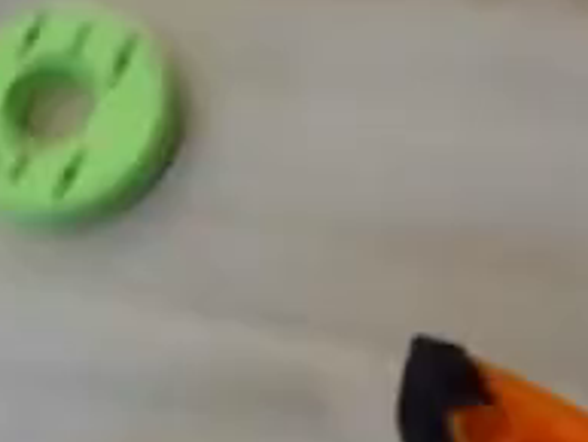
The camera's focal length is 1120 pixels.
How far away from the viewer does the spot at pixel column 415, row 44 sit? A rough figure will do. I'd say 42 cm.
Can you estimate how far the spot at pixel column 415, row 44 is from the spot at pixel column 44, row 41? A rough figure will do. Approximately 14 cm.
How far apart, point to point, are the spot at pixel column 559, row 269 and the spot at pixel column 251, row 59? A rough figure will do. I get 13 cm.
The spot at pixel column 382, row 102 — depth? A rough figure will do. About 41 cm from the camera.
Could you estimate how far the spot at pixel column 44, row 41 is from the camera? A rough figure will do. The camera is 42 cm from the spot at pixel column 44, row 41.
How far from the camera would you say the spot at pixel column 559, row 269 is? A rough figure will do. 38 cm.
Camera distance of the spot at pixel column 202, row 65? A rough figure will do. 43 cm.
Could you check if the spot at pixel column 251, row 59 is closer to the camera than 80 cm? Yes
